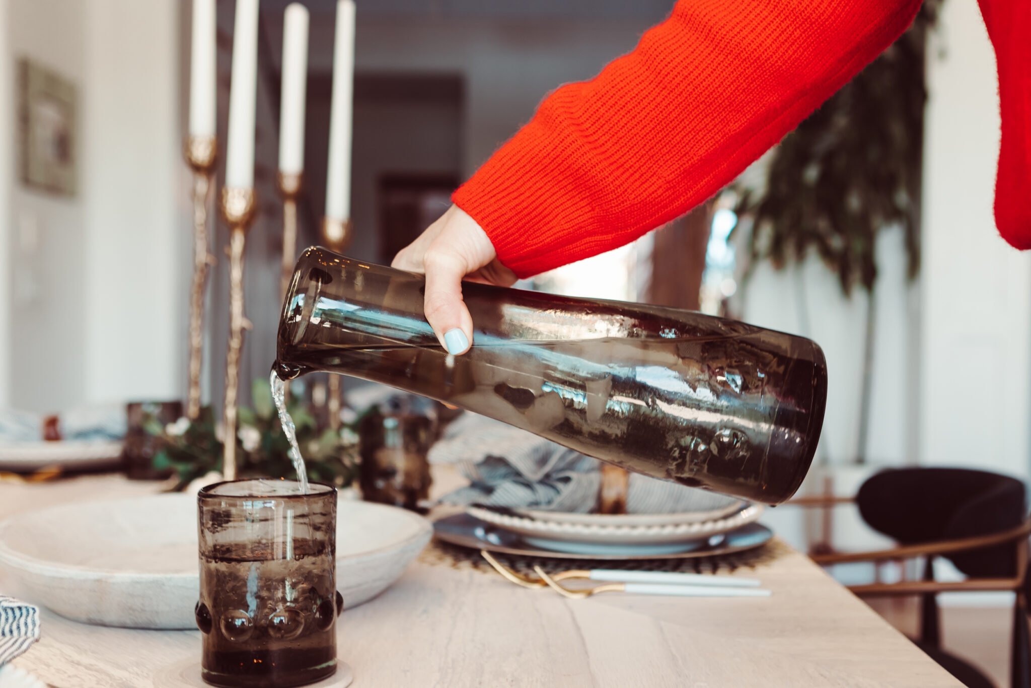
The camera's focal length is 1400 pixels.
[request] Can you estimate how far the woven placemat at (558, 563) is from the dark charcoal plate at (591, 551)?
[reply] 1.1 inches
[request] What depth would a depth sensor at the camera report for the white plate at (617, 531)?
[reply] 43.8 inches
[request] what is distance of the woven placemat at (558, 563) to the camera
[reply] 44.9 inches
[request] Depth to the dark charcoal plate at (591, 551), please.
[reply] 44.9 inches
